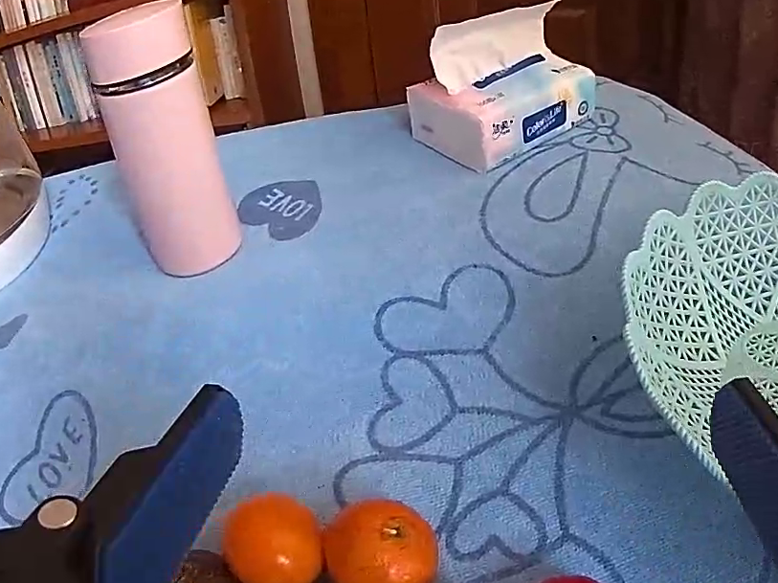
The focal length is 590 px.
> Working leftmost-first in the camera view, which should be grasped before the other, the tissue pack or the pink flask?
the pink flask
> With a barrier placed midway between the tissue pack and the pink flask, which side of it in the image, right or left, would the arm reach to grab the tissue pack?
right
